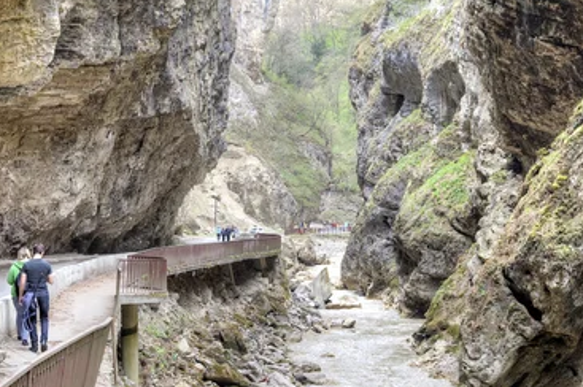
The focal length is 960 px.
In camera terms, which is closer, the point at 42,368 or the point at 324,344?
the point at 42,368

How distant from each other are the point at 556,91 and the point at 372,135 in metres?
37.5

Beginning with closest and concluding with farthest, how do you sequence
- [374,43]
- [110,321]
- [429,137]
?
1. [110,321]
2. [429,137]
3. [374,43]

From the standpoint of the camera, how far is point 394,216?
51.0 m

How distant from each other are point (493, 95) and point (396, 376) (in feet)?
32.2

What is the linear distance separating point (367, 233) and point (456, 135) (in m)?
8.91

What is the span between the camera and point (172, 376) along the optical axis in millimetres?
19424

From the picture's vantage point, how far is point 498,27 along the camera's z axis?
29.7 m

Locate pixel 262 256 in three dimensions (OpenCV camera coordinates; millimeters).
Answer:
(-1314, 2882, 44087)

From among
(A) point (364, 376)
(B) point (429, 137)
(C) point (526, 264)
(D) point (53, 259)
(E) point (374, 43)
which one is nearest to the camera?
(C) point (526, 264)

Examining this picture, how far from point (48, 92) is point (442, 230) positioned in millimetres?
18638

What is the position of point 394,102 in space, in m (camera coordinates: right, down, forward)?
(6.84, -6.05, 64.47)

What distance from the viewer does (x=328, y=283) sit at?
51275mm

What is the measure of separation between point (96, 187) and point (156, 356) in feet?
48.4

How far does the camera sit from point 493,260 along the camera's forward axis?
21.0 meters

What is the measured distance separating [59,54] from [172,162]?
14.2 meters

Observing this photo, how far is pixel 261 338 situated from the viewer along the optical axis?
32343mm

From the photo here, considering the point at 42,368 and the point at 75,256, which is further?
the point at 75,256

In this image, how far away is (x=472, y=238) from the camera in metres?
38.0

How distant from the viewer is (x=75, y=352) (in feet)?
29.0

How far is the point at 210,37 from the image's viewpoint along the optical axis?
129 feet

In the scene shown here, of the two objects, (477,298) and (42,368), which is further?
(477,298)

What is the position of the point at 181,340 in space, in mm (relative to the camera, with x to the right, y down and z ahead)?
(-2654, 3558, 23133)
